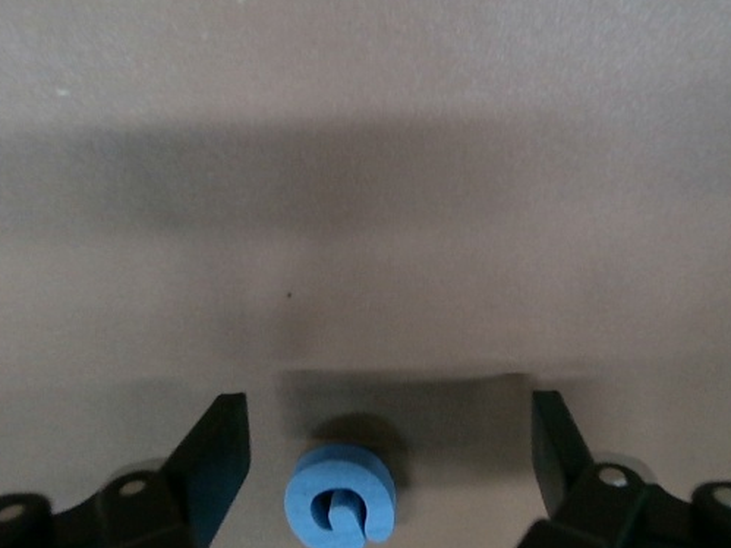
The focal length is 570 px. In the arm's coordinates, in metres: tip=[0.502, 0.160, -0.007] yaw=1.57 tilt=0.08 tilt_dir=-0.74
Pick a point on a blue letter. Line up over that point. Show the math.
Blue letter: at (337, 503)
Spot straight below the gripper: (389, 409)
Offset right in the picture ≈ -0.015 m
Offset up in the picture ≈ -0.025 m
Picture right, in the arm's axes = (cos(yaw), sin(yaw)) = (cos(1.57), sin(1.57)) = (0.001, 1.000)
Picture up, in the arm's axes = (-sin(yaw), cos(yaw)) = (-1.000, 0.001)
Move = offset right × picture right + offset up × picture up = -0.015 × (0.001, 1.000) + (-0.025) × (-1.000, 0.001) = (0.025, -0.015) m
New position = tip + move = (0.502, 0.160) + (0.025, -0.015) = (0.527, 0.145) m
Length of the move = √(0.025² + (-0.015)²) = 0.029 m
Lined up before moving (within 0.02 m)? 0.029 ≥ 0.02, so no
